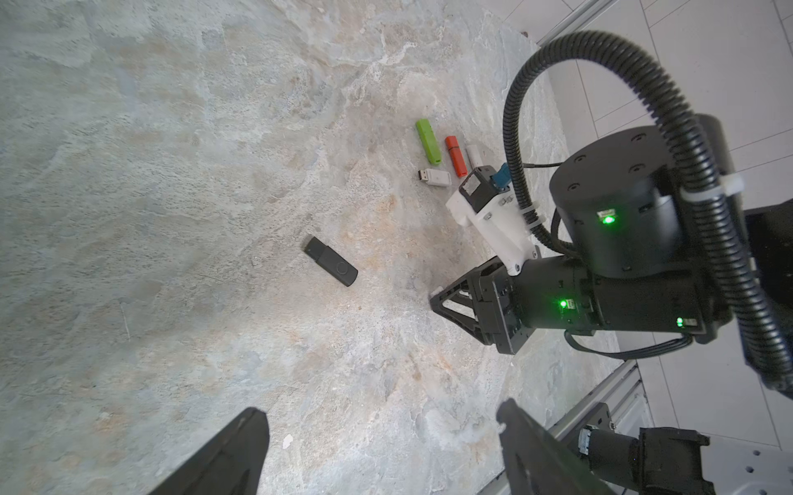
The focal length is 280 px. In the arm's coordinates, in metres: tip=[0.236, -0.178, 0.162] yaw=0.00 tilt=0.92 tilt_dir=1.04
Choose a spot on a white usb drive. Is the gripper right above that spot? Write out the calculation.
White usb drive: pixel (435, 176)
Going straight down, the gripper lands at: (278, 378)
Error right in the image ~ 0.165 m
Error up in the image ~ 0.214 m
Image right, in the arm's axes = (cos(yaw), sin(yaw)) = (cos(0.00), sin(0.00)) = (1.000, 0.000)
Image up, in the arm's axes = (-sin(yaw), cos(yaw)) = (0.000, 1.000)
Move = error right * image right + error up * image up = 0.165 * (1.000, 0.000) + 0.214 * (0.000, 1.000) = (0.165, 0.214) m
New position = tip + move = (0.236, -0.178) + (0.165, 0.214) = (0.401, 0.036) m
Distance to move = sqrt(0.165**2 + 0.214**2) = 0.270 m
Lined up (within 0.02 m)? 0.270 >= 0.02, so no
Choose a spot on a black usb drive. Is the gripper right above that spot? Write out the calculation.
Black usb drive: pixel (331, 261)
Going straight down, the gripper lands at: (278, 378)
Error right in the image ~ 0.035 m
Error up in the image ~ 0.091 m
Image right, in the arm's axes = (cos(yaw), sin(yaw)) = (cos(0.00), sin(0.00)) = (1.000, 0.000)
Image up, in the arm's axes = (-sin(yaw), cos(yaw)) = (0.000, 1.000)
Move = error right * image right + error up * image up = 0.035 * (1.000, 0.000) + 0.091 * (0.000, 1.000) = (0.035, 0.091) m
New position = tip + move = (0.236, -0.178) + (0.035, 0.091) = (0.271, -0.087) m
Distance to move = sqrt(0.035**2 + 0.091**2) = 0.097 m
Lined up (within 0.02 m)? 0.097 >= 0.02, so no
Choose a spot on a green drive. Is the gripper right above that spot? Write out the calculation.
Green drive: pixel (428, 141)
Going straight down, the gripper lands at: (278, 378)
Error right in the image ~ 0.154 m
Error up in the image ~ 0.257 m
Image right, in the arm's axes = (cos(yaw), sin(yaw)) = (cos(0.00), sin(0.00)) = (1.000, 0.000)
Image up, in the arm's axes = (-sin(yaw), cos(yaw)) = (0.000, 1.000)
Move = error right * image right + error up * image up = 0.154 * (1.000, 0.000) + 0.257 * (0.000, 1.000) = (0.154, 0.257) m
New position = tip + move = (0.236, -0.178) + (0.154, 0.257) = (0.390, 0.079) m
Distance to move = sqrt(0.154**2 + 0.257**2) = 0.300 m
Lined up (within 0.02 m)? 0.300 >= 0.02, so no
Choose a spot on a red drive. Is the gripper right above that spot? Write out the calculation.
Red drive: pixel (455, 156)
Going straight down, the gripper lands at: (278, 378)
Error right in the image ~ 0.205 m
Error up in the image ~ 0.258 m
Image right, in the arm's axes = (cos(yaw), sin(yaw)) = (cos(0.00), sin(0.00)) = (1.000, 0.000)
Image up, in the arm's axes = (-sin(yaw), cos(yaw)) = (0.000, 1.000)
Move = error right * image right + error up * image up = 0.205 * (1.000, 0.000) + 0.258 * (0.000, 1.000) = (0.205, 0.258) m
New position = tip + move = (0.236, -0.178) + (0.205, 0.258) = (0.441, 0.080) m
Distance to move = sqrt(0.205**2 + 0.258**2) = 0.330 m
Lined up (within 0.02 m)? 0.330 >= 0.02, so no
